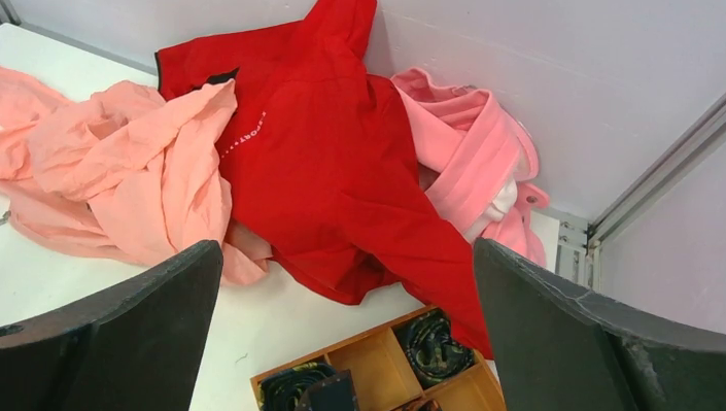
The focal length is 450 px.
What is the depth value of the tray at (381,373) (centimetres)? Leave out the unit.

54.7

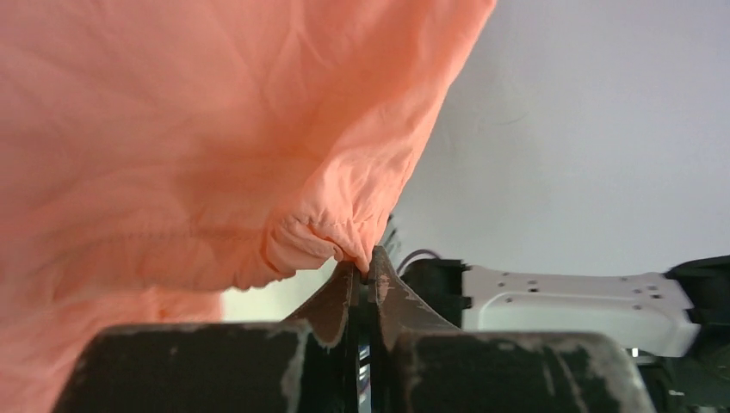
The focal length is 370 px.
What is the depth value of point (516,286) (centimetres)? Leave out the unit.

36.2

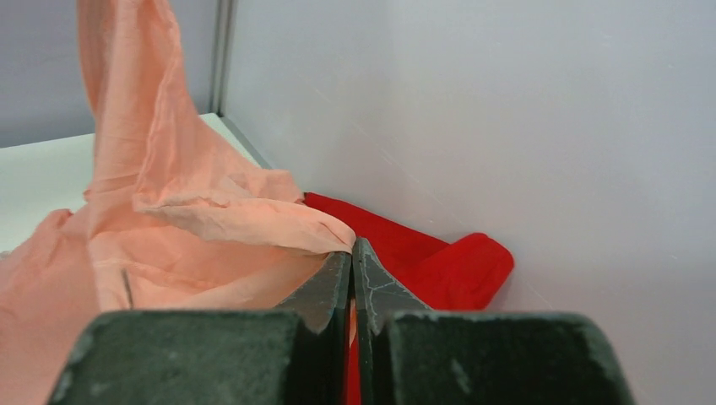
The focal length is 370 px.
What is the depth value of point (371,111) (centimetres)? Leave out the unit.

60.8

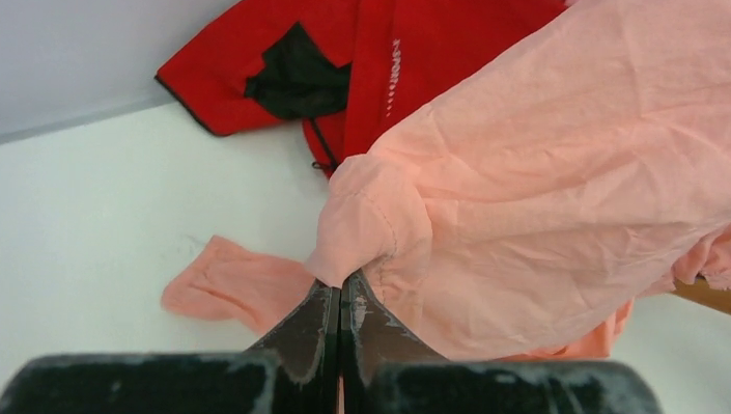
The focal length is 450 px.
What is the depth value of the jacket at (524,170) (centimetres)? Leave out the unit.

16.0

